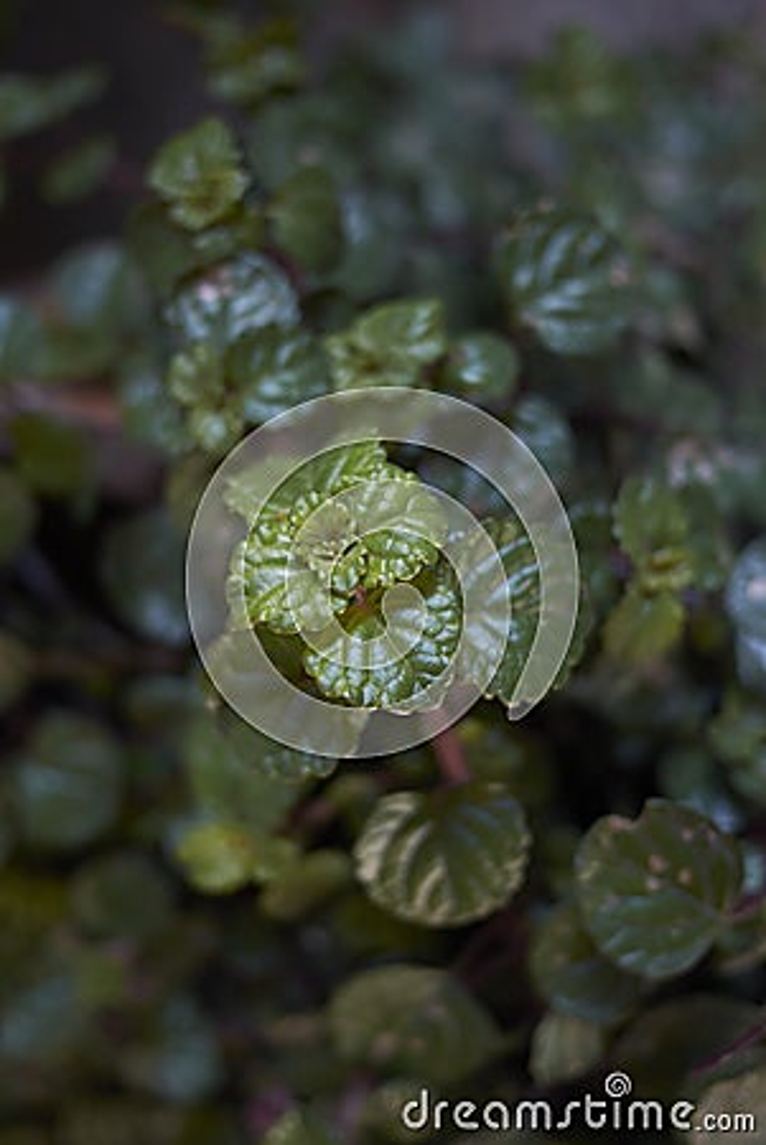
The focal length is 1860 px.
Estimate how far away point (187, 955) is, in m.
0.332
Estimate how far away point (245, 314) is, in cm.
25.8
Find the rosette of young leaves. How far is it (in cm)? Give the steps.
Pixel: (329, 538)
Edge pixels: (230, 591), (423, 487)
Apparent size = √((423 − 230)² + (591 − 487)²) = 219 px
Actual size ≈ 2.5 cm
Depth = focal length × actual size ÷ apparent size = 1860 × 2.5 ÷ 219 = 21.2 cm
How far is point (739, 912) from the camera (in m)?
0.249
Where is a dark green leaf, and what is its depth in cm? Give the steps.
Pixel: (657, 886)
Edge pixels: (632, 970), (683, 807)
Apparent size = √((683 − 632)² + (970 − 807)²) = 171 px
Actual size ≈ 2.3 cm
Depth = focal length × actual size ÷ apparent size = 1860 × 2.3 ÷ 171 = 25.0 cm
